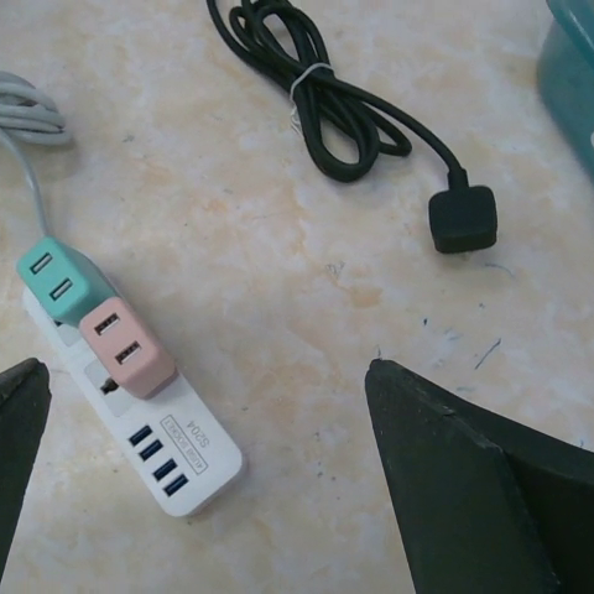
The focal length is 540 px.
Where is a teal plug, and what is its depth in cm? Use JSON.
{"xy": [68, 285], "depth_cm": 25.8}
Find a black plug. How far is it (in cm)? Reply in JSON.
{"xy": [462, 207], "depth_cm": 30.2}
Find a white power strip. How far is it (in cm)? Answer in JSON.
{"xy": [192, 439], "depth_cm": 27.4}
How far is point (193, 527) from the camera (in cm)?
28.8
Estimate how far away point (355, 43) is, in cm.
39.1
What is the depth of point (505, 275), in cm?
32.2
